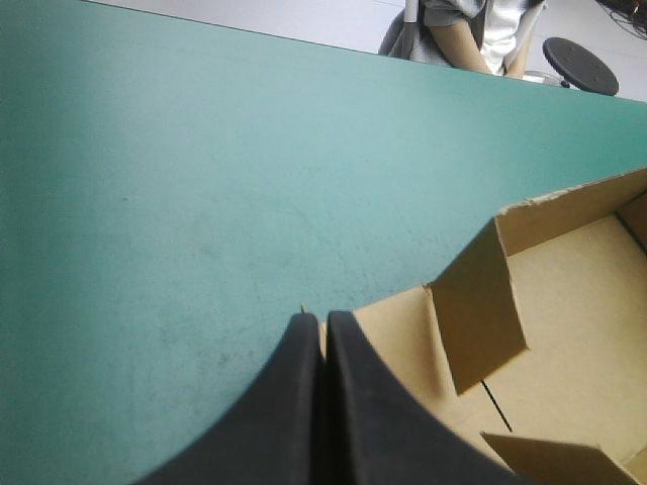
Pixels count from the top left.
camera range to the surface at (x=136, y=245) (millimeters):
361
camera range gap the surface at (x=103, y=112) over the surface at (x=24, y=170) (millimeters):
58
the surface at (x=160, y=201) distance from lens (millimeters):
390
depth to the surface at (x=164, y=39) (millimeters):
505
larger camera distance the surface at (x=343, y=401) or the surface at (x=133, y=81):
surface at (x=133, y=81)
